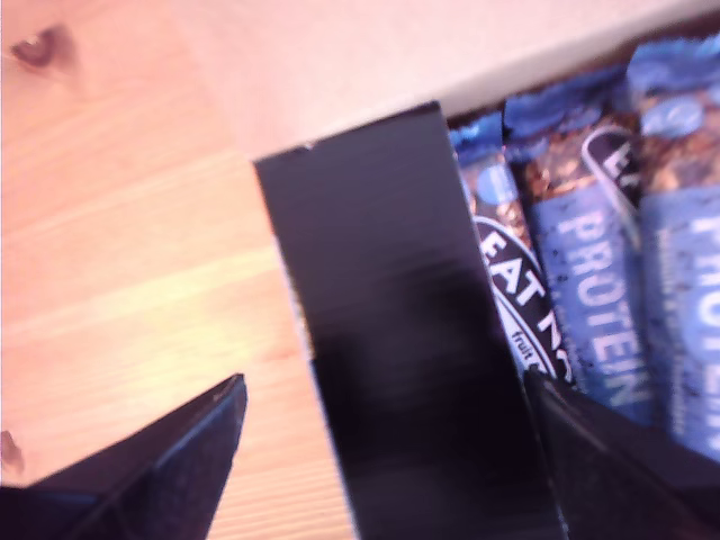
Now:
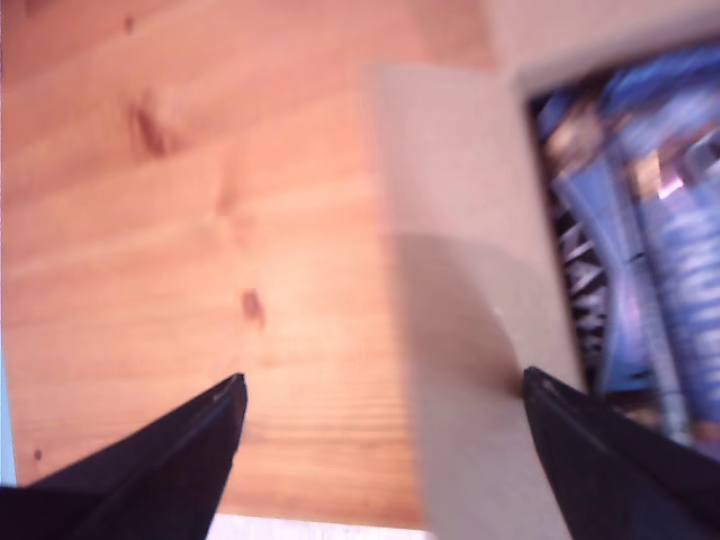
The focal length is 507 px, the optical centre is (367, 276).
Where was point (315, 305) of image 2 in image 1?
[84, 438]
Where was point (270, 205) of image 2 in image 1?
[25, 334]
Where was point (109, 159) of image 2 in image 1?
out of view
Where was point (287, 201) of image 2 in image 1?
[42, 329]
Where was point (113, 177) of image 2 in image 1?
out of view
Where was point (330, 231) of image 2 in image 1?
[89, 358]
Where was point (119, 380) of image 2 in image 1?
out of view
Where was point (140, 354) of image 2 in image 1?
out of view
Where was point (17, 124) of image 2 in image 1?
out of view
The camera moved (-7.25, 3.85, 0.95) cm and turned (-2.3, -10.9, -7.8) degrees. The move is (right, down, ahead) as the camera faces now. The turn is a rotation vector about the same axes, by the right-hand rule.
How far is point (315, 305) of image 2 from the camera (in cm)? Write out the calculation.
In image 1: (84, 438)
Lens distortion: small
With the camera's turn undone = (84, 438) rotated by (2.3, 10.9, 7.8) degrees = (186, 374)
Parallax in x = 186 - 315 = -129 px
Pixels from centre = 186 - 367 = -181 px
Depth = (focal length * move right - pixels from centre * move ahead) / parallax = (507 * (-7.25) - (-181) * 0.95) / (-129) = (-3675.75 - (-171.95)) / (-129) = -3503.8 / (-129) = 27.2 cm
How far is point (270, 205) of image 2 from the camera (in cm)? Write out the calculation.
In image 1: (25, 334)
Lens distortion: small
With the camera's turn undone = (25, 334) rotated by (2.3, 10.9, 7.8) degrees = (148, 273)
Parallax in x = 148 - 270 = -122 px
Pixels from centre = 148 - 367 = -219 px
Depth = (focal length * move right - pixels from centre * move ahead) / parallax = (507 * (-7.25) - (-219) * 0.95) / (-122) = (-3675.75 - (-208.05)) / (-122) = -3467.7 / (-122) = 28.4 cm
